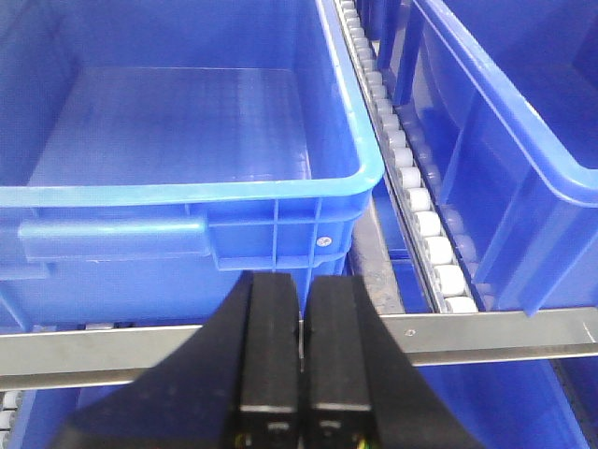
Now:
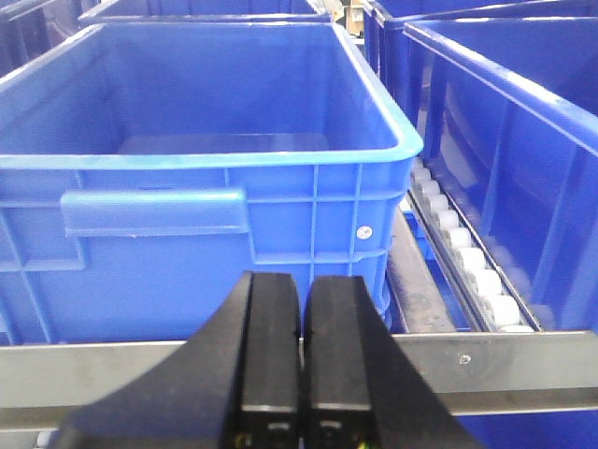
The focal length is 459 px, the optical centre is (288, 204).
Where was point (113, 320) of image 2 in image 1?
[84, 311]
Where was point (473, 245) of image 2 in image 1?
[431, 208]
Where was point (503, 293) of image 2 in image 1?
[452, 261]
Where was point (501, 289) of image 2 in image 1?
[451, 257]
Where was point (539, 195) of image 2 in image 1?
[495, 187]
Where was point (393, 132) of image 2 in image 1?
[356, 150]
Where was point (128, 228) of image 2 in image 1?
[90, 254]
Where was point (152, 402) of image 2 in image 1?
on the gripper
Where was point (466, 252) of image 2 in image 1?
[424, 216]
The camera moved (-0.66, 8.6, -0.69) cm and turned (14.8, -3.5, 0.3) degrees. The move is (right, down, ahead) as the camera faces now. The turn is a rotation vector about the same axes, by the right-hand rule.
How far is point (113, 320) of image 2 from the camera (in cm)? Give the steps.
In image 1: (84, 311)
Lens distortion: small
Without the rotation = (84, 311) rotated by (-14.8, 3.5, -0.3) degrees = (99, 444)
Shift in y = 444 − 320 = 124 px
Pixels from centre = 444 − 204 = 240 px
Depth = (focal length × move down − pixels from centre × move ahead) / shift = (459 × 8.6 − 240 × (-0.69)) / 124 = (3947.4 − (-165.6)) / 124 = 4113 / 124 = 33.2 cm
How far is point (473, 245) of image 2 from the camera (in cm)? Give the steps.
In image 1: (431, 208)
Lens distortion: small
Without the rotation = (431, 208) rotated by (-14.8, 3.5, -0.3) degrees = (469, 330)
Shift in y = 330 − 245 = 85 px
Pixels from centre = 330 − 204 = 126 px
Depth = (focal length × move down − pixels from centre × move ahead) / shift = (459 × 8.6 − 126 × (-0.69)) / 85 = (3947.4 − (-86.94)) / 85 = 4034.34 / 85 = 47.5 cm
